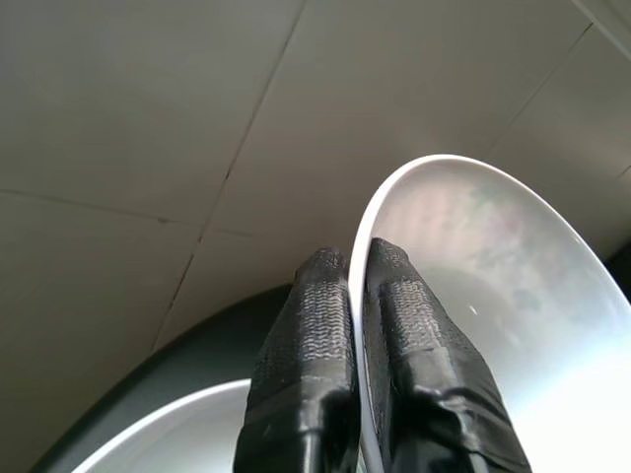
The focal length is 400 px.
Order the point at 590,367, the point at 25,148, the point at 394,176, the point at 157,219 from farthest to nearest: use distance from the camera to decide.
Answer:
the point at 157,219 → the point at 25,148 → the point at 590,367 → the point at 394,176

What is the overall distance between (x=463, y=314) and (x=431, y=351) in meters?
0.128

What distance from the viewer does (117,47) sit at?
0.675 ft

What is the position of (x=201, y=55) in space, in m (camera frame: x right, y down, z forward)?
(-0.063, -0.098, 0.221)

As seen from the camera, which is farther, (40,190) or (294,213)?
(294,213)

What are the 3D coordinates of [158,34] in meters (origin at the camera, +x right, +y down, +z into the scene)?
(-0.082, -0.103, 0.207)

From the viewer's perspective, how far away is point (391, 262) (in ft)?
0.271

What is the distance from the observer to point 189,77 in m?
0.227

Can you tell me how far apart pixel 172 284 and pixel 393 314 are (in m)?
0.311

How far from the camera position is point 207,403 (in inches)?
7.14

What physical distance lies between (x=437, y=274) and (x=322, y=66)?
15.1 centimetres

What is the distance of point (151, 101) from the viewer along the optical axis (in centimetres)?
23.0

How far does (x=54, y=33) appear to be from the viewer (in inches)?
7.63

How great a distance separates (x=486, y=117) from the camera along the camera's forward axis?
31.5 centimetres

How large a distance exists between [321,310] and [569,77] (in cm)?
34.5

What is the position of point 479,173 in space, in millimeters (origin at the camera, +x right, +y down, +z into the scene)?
(60, -21, 147)

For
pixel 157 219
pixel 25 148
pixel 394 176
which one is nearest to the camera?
pixel 394 176

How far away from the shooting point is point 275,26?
0.729ft

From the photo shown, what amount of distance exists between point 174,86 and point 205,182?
0.236 ft

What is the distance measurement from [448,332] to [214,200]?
0.827 ft

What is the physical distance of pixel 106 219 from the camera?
0.278m

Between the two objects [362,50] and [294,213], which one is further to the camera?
[294,213]

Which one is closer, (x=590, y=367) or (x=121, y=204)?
(x=590, y=367)
